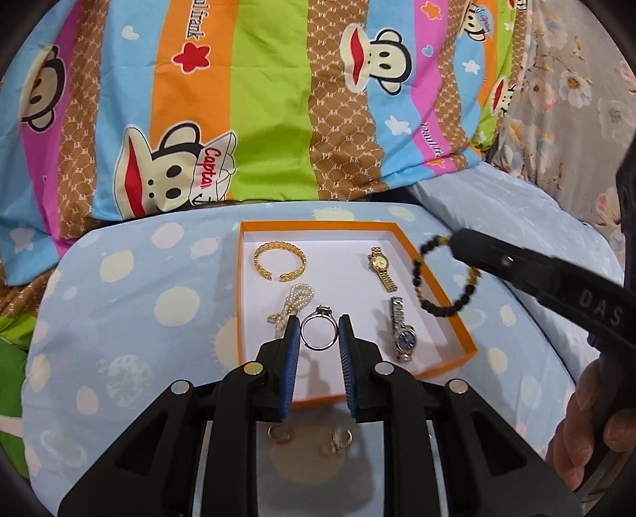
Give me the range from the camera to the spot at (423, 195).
About 44.3 centimetres
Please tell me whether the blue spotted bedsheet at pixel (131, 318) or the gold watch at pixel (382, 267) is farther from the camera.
The gold watch
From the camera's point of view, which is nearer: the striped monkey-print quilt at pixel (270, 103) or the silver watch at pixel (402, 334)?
The silver watch
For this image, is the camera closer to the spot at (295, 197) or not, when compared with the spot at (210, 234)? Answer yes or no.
No
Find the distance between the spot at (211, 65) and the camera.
About 28.5 centimetres
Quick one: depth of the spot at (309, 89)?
About 36.7 centimetres
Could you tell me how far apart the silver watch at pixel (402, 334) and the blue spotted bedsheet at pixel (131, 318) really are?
About 26.1 centimetres
